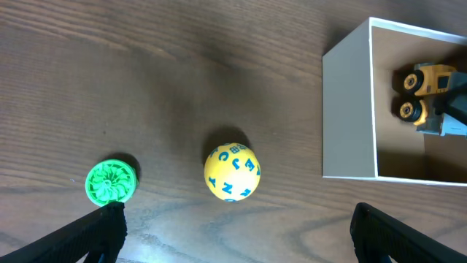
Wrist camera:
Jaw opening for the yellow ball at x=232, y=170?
61 millimeters.
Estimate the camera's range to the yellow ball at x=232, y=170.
250 millimeters.
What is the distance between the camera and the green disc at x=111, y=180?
257 millimeters.
